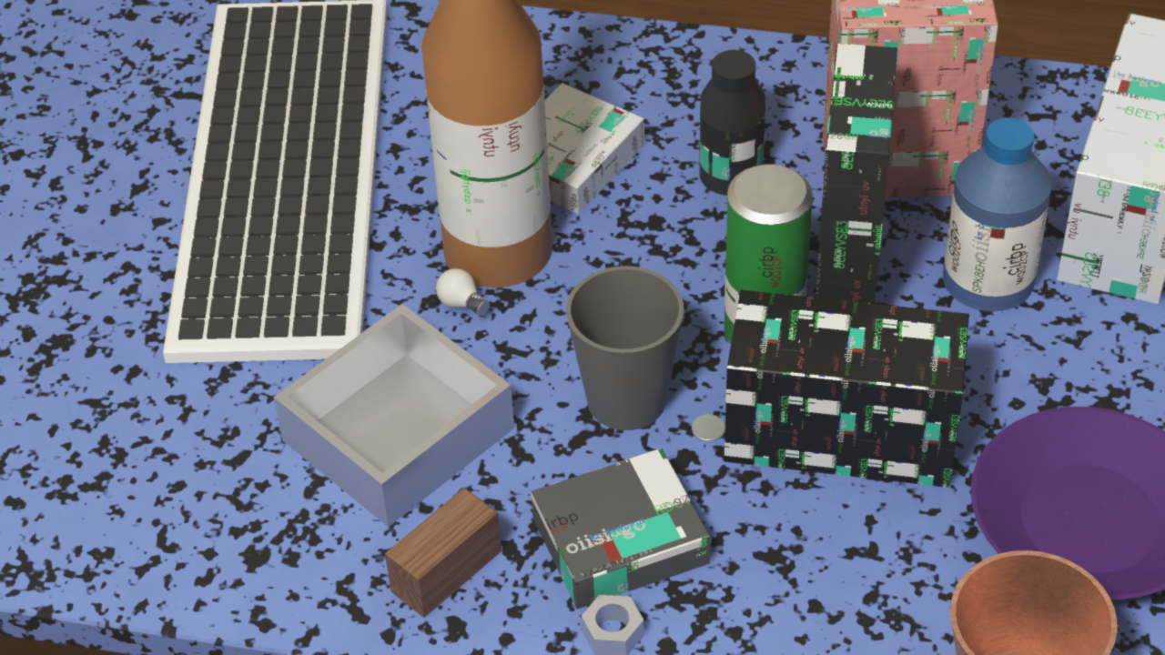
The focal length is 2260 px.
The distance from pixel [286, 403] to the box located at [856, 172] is 0.38 m.
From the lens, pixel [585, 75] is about 1.69 m away.
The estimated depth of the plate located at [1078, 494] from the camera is 1.41 m.
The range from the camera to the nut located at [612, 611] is 1.35 m.
